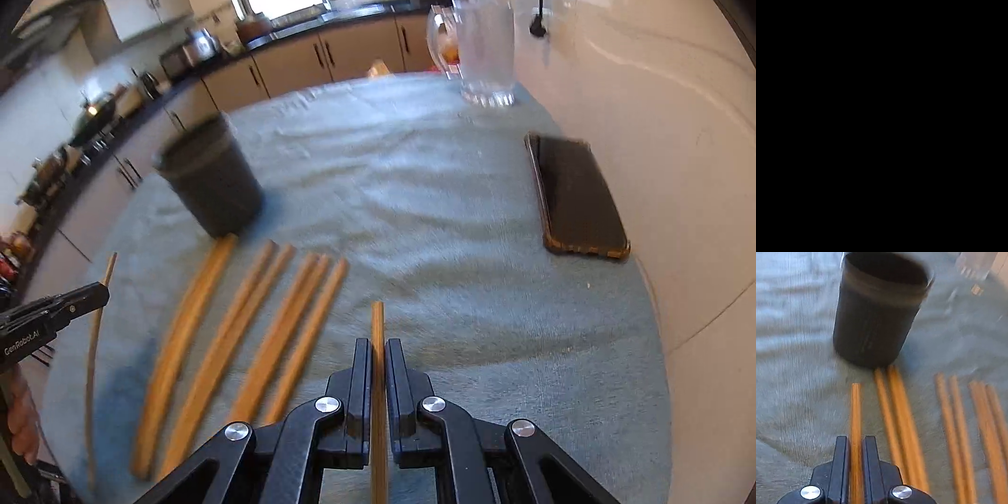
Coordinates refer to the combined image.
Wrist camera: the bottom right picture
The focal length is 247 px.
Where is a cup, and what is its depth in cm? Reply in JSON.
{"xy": [878, 309], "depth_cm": 19.1}
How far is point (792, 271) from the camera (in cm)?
34.5
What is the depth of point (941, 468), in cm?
19.8
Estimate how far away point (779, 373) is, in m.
0.231
